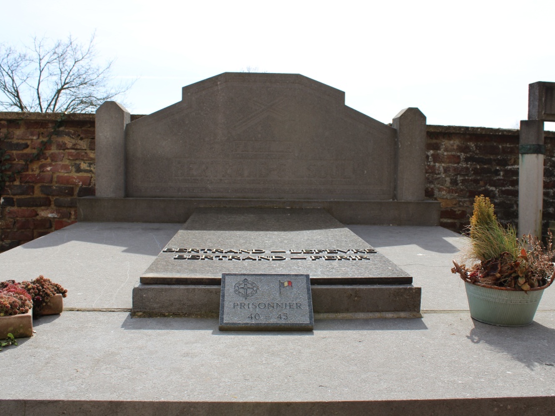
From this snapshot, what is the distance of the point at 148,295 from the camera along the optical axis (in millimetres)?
2926

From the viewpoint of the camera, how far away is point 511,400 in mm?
1970

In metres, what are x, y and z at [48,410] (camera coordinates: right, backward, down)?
(-0.85, -1.93, 0.75)

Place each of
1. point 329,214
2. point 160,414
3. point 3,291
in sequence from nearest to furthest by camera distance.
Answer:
point 160,414
point 3,291
point 329,214

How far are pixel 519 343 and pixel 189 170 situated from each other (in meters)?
4.59

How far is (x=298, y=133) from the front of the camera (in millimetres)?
6375

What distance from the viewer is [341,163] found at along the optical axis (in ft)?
21.1

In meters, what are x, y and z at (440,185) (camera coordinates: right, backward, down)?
(2.41, -7.57, -0.33)

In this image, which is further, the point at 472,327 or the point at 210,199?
the point at 210,199

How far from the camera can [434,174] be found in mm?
7549

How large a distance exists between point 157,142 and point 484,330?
4668 millimetres

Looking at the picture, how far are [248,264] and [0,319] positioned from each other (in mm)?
1423

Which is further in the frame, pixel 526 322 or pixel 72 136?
pixel 72 136

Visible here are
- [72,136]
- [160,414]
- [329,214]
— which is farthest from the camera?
[72,136]

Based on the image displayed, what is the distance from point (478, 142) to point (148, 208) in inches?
190

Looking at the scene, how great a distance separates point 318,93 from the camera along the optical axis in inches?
252

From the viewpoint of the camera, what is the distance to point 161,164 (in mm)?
6367

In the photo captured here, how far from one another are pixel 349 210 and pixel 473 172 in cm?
255

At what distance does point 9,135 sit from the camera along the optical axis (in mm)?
6997

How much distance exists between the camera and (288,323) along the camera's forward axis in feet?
8.92

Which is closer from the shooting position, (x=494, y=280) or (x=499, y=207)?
(x=494, y=280)

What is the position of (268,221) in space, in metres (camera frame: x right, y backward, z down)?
(-0.09, -5.21, 0.14)

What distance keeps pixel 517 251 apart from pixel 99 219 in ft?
15.7
